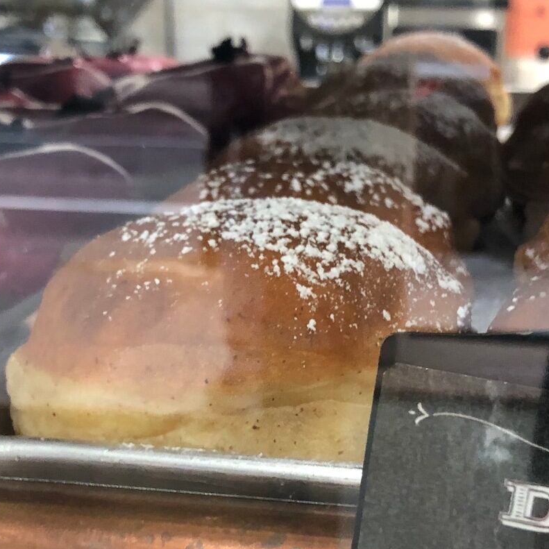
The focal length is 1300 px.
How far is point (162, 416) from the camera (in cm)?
27.7
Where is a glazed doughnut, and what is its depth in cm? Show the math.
Location: (227, 329)
Endpoints: (7, 370), (466, 289)
Size in pixels = √((466 - 7)² + (370 - 289)²) = 466 px
Physical size ≈ 10.0 cm
Depth = focal length × physical size / size in pixels = 1300 × 10.0 / 466 = 27.9 cm
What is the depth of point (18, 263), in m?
0.36
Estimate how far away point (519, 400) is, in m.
0.19
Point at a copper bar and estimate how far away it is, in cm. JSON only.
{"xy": [48, 546], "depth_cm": 21.0}
